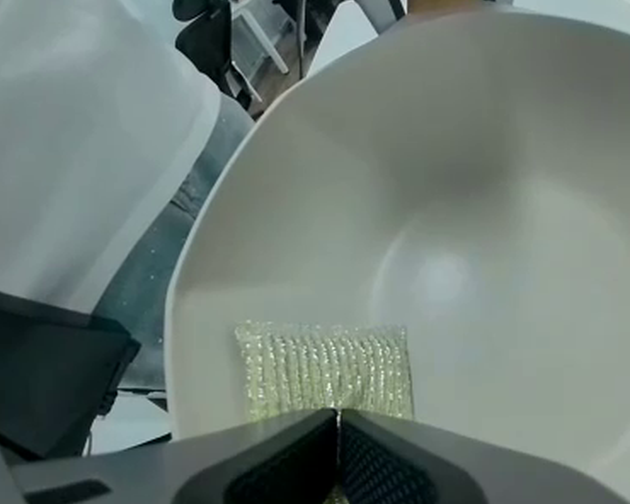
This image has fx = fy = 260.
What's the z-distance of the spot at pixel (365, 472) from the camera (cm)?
~6.9 cm.
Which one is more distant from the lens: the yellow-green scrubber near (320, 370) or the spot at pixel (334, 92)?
The spot at pixel (334, 92).
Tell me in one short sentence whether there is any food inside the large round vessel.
No, there is no food in it.
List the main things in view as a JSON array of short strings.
["large off-white bowl or pan", "shiny pale yellow-green scrubbing pad", "black gripper fingertips", "white curved surface at left", "black object at lower left"]
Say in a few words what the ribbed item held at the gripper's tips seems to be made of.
Shiny woven synthetic mesh
